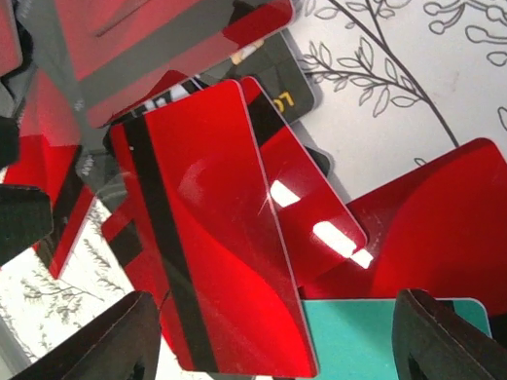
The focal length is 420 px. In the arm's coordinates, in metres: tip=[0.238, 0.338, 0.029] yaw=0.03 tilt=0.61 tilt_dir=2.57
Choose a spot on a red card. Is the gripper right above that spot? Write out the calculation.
Red card: pixel (460, 243)
Going straight down, the gripper lands at: (316, 284)
Offset right in the image ≈ 0.035 m
Offset up in the image ≈ 0.017 m
Image right, in the arm's axes = (cos(yaw), sin(yaw)) = (cos(0.03), sin(0.03)) = (1.000, 0.030)
Image up, in the arm's axes = (-sin(yaw), cos(yaw)) = (-0.030, 1.000)
Move = offset right · image right + offset up · image up = 0.035 · (1.000, 0.030) + 0.017 · (-0.030, 1.000) = (0.034, 0.018) m
Goal = tip + move = (0.238, 0.338) + (0.034, 0.018) = (0.272, 0.356) m
Length of the move = √(0.034² + 0.018²) = 0.038 m
Lined up (within 0.02 m)? 0.038 ≥ 0.02, so no
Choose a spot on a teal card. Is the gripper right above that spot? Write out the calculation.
Teal card: pixel (348, 323)
Going straight down, the gripper lands at: (316, 284)
Offset right in the image ≈ 0.009 m
Offset up in the image ≈ -0.009 m
Image right, in the arm's axes = (cos(yaw), sin(yaw)) = (cos(0.03), sin(0.03)) = (1.000, 0.030)
Image up, in the arm's axes = (-sin(yaw), cos(yaw)) = (-0.030, 1.000)
Move = offset right · image right + offset up · image up = 0.009 · (1.000, 0.030) + (-0.009) · (-0.030, 1.000) = (0.009, -0.009) m
Goal = tip + move = (0.238, 0.338) + (0.009, -0.009) = (0.247, 0.329) m
Length of the move = √(0.009² + (-0.009)²) = 0.013 m
Lined up (within 0.02 m)? 0.013 < 0.02, so yes
